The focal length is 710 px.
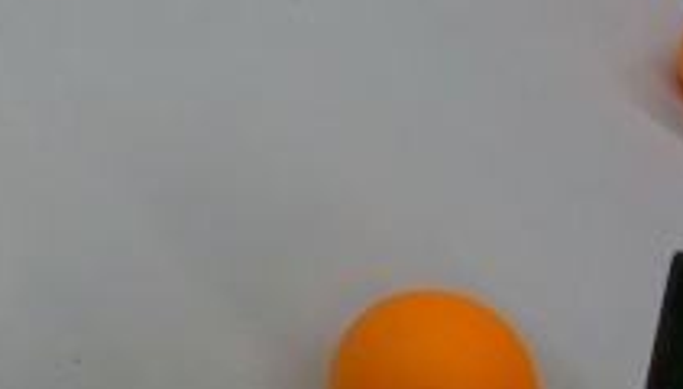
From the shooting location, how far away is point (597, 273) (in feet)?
0.620

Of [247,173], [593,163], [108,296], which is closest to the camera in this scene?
[108,296]

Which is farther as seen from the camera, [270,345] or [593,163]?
[593,163]

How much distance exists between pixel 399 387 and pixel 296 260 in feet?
0.182

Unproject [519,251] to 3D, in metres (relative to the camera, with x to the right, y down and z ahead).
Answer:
(0.045, 0.015, 0.189)

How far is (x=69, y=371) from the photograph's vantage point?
5.74 inches

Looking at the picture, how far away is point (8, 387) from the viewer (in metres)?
0.141

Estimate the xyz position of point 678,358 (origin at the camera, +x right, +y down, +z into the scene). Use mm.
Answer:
(41, 20, 92)

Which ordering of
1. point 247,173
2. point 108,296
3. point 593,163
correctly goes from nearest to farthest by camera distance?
point 108,296 < point 247,173 < point 593,163

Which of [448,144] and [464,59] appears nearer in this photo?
[448,144]

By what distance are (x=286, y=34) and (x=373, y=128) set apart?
4.3 cm

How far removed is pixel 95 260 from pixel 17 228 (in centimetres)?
2.1

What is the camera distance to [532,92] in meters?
0.223

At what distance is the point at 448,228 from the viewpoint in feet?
0.617

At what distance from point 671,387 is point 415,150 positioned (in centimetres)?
11.6

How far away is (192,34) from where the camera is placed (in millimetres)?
211

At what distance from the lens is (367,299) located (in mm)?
171

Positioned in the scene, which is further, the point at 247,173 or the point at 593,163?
the point at 593,163

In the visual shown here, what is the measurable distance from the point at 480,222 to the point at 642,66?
0.293 feet

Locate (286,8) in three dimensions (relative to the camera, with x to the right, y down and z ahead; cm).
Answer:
(-1.8, -5.9, 22.5)

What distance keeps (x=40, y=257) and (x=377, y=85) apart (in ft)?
0.354

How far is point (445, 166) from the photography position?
0.200 m

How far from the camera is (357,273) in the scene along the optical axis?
0.174 m
